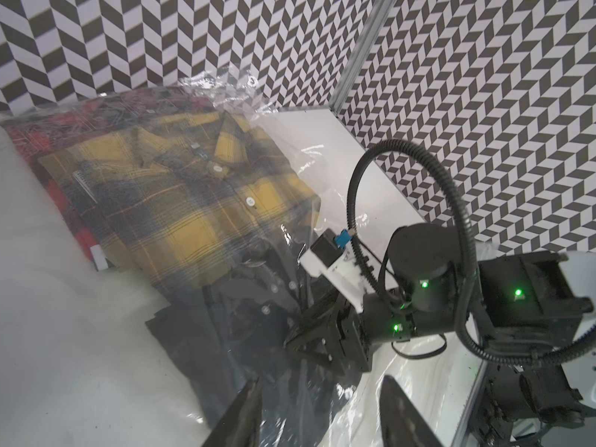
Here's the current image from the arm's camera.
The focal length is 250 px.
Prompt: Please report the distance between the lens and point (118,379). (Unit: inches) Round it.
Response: 10 in.

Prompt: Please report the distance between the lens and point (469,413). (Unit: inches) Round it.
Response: 15 in.

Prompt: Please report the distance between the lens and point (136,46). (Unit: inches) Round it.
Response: 16 in.

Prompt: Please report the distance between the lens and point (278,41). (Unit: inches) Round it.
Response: 22 in.

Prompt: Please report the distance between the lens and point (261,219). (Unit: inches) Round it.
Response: 14 in.

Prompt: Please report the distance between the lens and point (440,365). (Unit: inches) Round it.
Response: 17 in.

